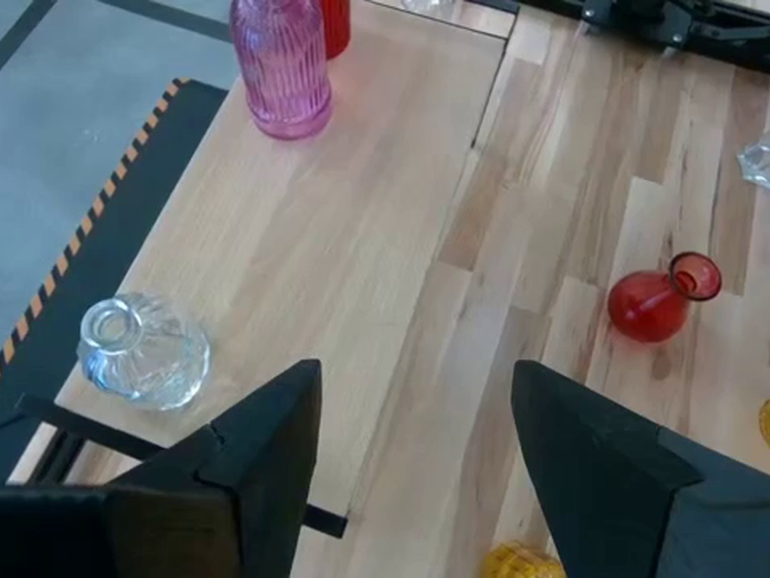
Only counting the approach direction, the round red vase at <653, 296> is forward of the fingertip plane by 32.7cm.
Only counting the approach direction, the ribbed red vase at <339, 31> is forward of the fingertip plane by 36.0cm.
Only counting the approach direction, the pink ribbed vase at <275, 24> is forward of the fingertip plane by 25.7cm.
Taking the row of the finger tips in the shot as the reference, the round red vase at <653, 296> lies above it.
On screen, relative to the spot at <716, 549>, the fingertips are higher.
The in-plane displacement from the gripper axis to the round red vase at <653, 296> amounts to 23.0cm to the right and 10.0cm down.
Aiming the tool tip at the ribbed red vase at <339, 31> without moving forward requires 4.1cm to the left and 11.1cm up.
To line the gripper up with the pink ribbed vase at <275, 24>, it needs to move 7.4cm to the left.
